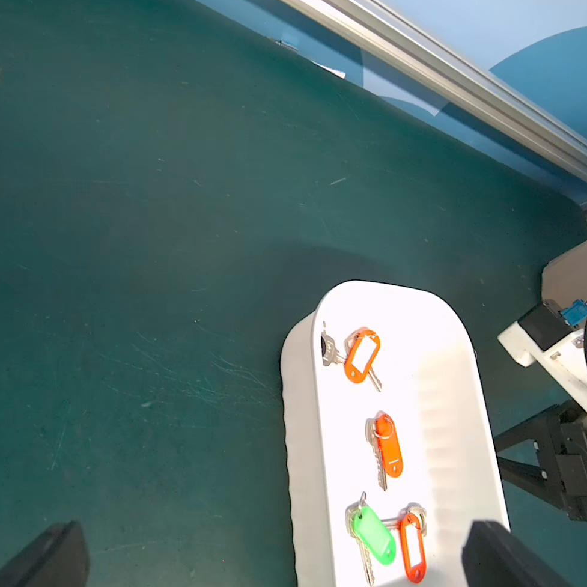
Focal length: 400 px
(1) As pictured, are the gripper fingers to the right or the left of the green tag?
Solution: left
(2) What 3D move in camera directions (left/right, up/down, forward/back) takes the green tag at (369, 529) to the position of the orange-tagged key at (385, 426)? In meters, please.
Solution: 0.020 meters right, 0.061 meters up, 0.031 meters forward
